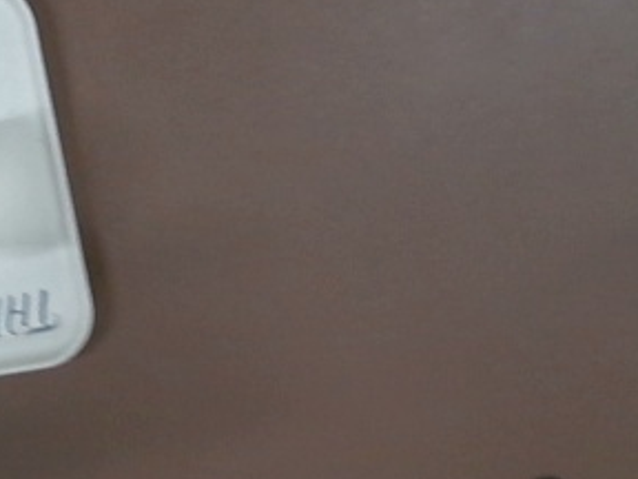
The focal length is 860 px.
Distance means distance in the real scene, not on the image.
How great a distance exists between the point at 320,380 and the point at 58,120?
0.686 feet

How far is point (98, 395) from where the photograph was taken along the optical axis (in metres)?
0.491

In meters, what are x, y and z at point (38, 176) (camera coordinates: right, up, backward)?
(-0.158, 0.036, -0.472)

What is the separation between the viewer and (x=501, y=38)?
0.478m

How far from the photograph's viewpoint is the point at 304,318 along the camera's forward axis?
49.2 cm

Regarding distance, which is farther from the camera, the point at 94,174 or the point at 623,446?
the point at 623,446

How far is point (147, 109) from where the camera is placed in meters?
0.473

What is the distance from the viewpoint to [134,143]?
0.475 meters

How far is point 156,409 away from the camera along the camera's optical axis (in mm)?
494

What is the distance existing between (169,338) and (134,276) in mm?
41

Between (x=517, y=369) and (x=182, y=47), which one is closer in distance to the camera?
(x=182, y=47)

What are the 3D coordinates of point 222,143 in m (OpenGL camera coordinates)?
(-0.055, 0.054, -0.477)

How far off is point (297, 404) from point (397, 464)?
2.70 inches

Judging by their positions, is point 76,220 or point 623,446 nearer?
point 76,220

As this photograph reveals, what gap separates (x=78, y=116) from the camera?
471 millimetres

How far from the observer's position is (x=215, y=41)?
47.0 centimetres

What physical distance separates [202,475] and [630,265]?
0.895ft

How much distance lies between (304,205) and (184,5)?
0.128 metres

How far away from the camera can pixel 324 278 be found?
0.489m

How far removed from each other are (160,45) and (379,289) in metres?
0.183

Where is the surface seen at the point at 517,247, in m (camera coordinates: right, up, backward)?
(0.110, -0.005, -0.492)
